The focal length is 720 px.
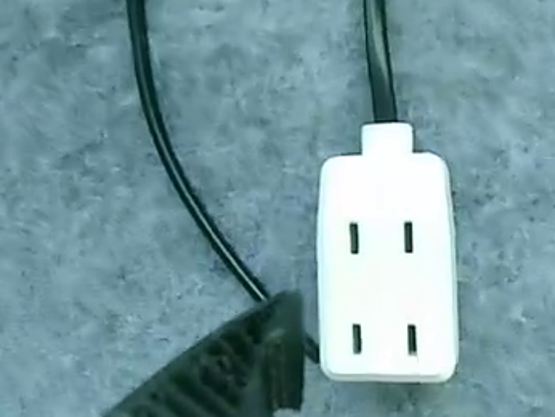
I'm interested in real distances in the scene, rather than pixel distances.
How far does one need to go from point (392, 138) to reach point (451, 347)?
1.85 inches

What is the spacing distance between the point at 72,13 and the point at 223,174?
0.194 ft

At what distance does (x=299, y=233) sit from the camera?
0.595ft

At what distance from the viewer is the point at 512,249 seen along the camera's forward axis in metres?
0.166

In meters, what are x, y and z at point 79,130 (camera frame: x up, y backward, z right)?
(0.021, -0.197, -0.052)

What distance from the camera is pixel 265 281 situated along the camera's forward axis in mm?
184

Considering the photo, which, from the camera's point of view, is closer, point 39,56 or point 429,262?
point 429,262

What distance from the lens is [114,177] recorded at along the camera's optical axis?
0.640ft

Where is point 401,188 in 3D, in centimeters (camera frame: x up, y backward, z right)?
(0.4, -15.2, 2.6)

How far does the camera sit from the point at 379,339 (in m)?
0.154

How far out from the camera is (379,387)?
0.177 m

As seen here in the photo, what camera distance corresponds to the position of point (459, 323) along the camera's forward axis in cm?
17.0

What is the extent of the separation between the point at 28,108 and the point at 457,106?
4.47 inches

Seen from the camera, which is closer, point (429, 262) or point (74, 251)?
point (429, 262)

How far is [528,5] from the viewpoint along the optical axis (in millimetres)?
162

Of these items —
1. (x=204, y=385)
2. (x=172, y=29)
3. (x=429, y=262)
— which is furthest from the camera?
(x=172, y=29)

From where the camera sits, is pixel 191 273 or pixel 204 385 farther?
pixel 191 273

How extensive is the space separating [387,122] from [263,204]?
0.127 ft

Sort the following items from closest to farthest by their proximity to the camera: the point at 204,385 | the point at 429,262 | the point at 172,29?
the point at 204,385, the point at 429,262, the point at 172,29

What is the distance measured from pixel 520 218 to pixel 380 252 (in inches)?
1.48

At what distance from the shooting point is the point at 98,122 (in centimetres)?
19.6

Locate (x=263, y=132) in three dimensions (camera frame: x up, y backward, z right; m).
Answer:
(0.019, -0.182, -0.003)

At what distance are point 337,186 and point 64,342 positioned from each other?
9.1cm
